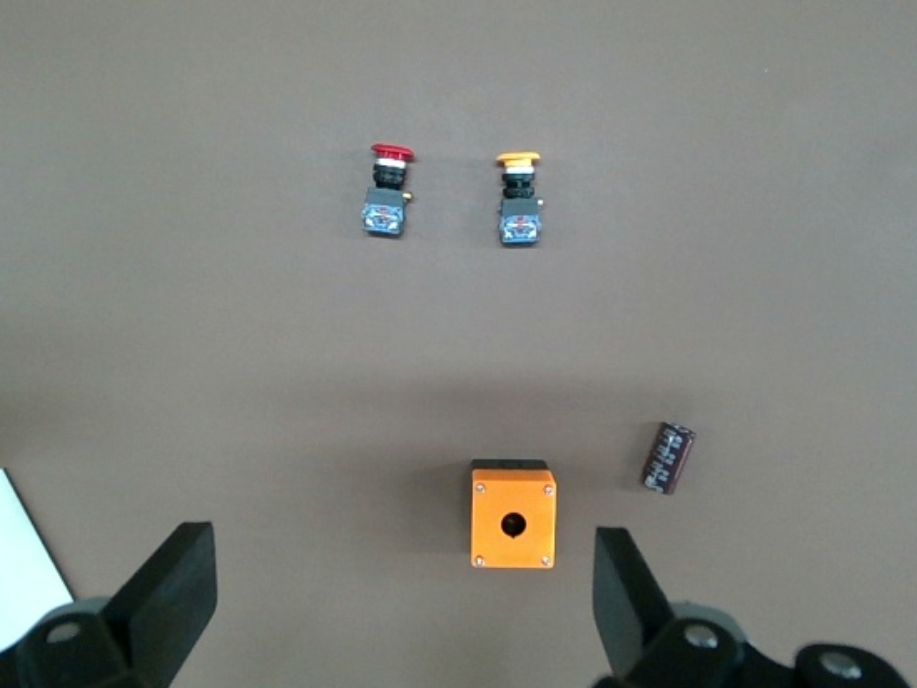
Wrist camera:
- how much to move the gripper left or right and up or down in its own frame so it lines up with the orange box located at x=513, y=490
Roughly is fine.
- 3 in to the right; 6 in down
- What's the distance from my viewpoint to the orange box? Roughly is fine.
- approximately 22 in
